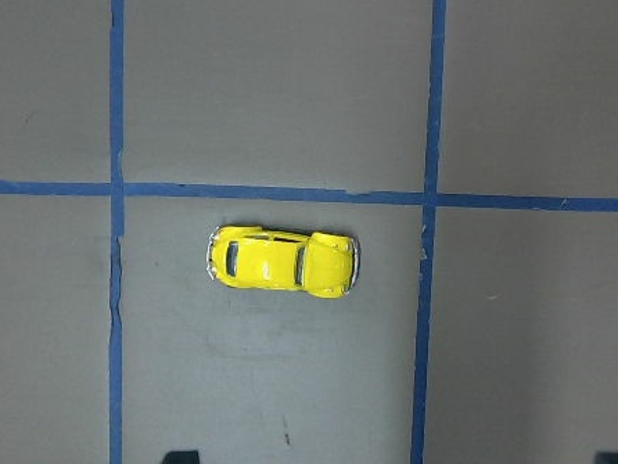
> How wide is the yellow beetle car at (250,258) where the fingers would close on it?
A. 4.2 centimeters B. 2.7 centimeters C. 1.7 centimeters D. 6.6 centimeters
A.
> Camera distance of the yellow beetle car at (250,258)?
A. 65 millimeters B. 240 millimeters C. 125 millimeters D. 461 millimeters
D.
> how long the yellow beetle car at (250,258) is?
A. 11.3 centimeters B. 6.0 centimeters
A.
